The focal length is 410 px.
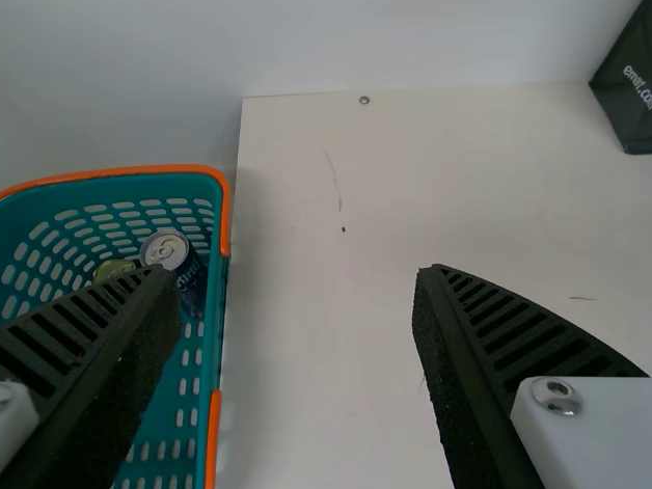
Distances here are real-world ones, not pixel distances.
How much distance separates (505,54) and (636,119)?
0.578 ft

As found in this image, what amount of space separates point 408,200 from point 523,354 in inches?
16.02

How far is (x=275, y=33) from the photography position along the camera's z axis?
48.7 centimetres

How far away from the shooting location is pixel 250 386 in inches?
15.27

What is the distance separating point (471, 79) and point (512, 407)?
57.5 cm

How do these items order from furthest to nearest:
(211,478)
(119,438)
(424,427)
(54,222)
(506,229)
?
1. (54,222)
2. (506,229)
3. (424,427)
4. (211,478)
5. (119,438)

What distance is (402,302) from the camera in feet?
1.383

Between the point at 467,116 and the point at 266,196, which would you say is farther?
the point at 467,116

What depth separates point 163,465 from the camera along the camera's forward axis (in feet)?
1.576

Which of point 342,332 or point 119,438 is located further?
point 342,332

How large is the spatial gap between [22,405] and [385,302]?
0.376 metres

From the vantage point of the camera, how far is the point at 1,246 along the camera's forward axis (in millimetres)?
434

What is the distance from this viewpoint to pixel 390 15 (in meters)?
0.472

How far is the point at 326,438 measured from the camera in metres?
0.365

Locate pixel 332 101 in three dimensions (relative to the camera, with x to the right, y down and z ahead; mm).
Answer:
(9, -199, 560)

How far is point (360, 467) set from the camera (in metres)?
0.353

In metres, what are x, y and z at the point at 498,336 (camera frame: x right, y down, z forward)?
(0.037, 0.020, 0.087)

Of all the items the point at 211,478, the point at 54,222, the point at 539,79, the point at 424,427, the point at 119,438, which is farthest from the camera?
the point at 539,79

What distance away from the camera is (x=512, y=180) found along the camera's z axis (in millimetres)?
489

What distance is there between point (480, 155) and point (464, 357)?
0.474 m

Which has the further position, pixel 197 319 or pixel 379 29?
pixel 197 319

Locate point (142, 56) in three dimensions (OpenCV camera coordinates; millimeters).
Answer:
(-233, -239, 507)

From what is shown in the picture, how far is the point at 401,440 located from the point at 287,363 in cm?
12.5
